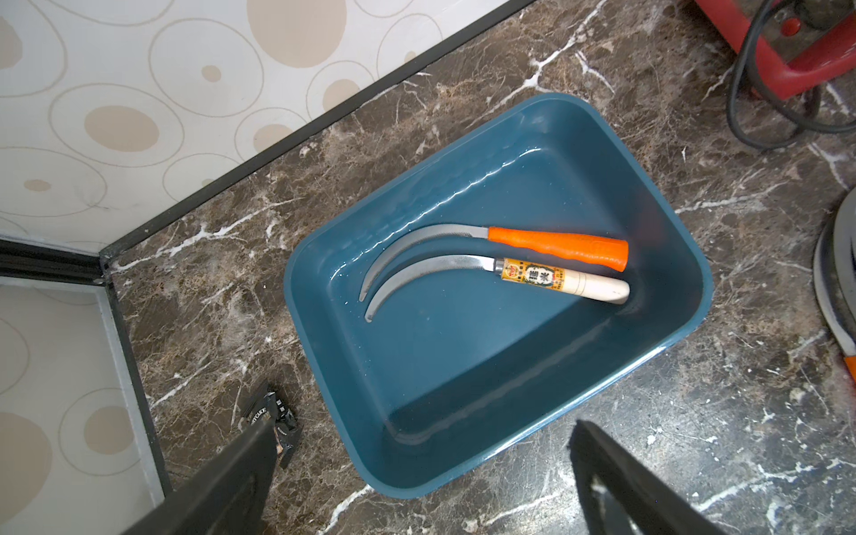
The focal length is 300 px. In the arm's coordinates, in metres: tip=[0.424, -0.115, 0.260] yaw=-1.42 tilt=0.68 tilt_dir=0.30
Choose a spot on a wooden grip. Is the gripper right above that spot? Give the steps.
Wooden grip: at (578, 285)
Going straight down, the gripper lands at: (451, 362)
Gap right in the image ≈ 0.133 m
Gap up in the image ≈ 0.075 m
Image right, in the arm's axes = (cos(yaw), sin(yaw)) = (cos(-1.42), sin(-1.42)) = (0.150, -0.989)
Image up, in the arm's axes = (-sin(yaw), cos(yaw)) = (0.989, 0.150)
Move = gap right · image right + gap up · image up = 0.133 · (0.150, -0.989) + 0.075 · (0.989, 0.150) = (0.094, -0.120) m
Goal = tip + move = (0.424, -0.115) + (0.094, -0.120) = (0.518, -0.235) m
Length of the move = √(0.094² + (-0.120)²) = 0.152 m
Lined up (within 0.02 m)? 0.152 ≥ 0.02, so no
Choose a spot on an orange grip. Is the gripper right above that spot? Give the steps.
Orange grip: at (556, 245)
Going straight down, the gripper lands at: (451, 362)
Gap right in the image ≈ 0.116 m
Gap up in the image ≈ 0.117 m
Image right, in the arm's axes = (cos(yaw), sin(yaw)) = (cos(-1.42), sin(-1.42)) = (0.150, -0.989)
Image up, in the arm's axes = (-sin(yaw), cos(yaw)) = (0.989, 0.150)
Move = gap right · image right + gap up · image up = 0.116 · (0.150, -0.989) + 0.117 · (0.989, 0.150) = (0.133, -0.097) m
Goal = tip + move = (0.424, -0.115) + (0.133, -0.097) = (0.557, -0.212) m
Length of the move = √(0.133² + (-0.097)²) = 0.165 m
Lined up (within 0.02 m)? 0.165 ≥ 0.02, so no
